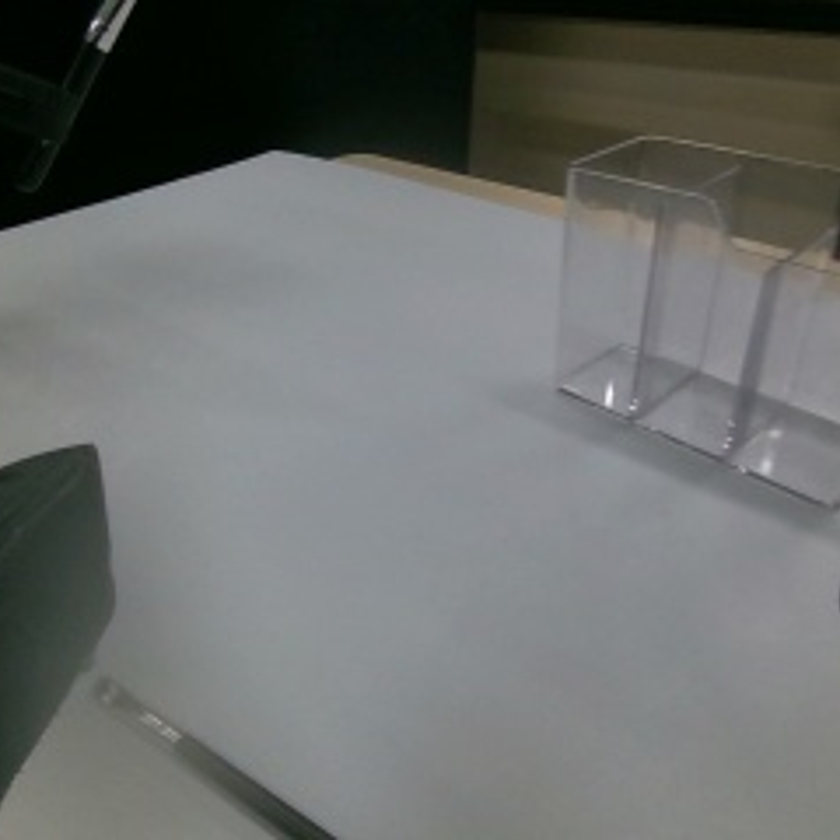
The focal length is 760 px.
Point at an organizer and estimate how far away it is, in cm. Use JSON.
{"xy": [750, 260], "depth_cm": 25.0}
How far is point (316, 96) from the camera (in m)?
1.135
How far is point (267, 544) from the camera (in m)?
0.267
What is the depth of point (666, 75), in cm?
147.3
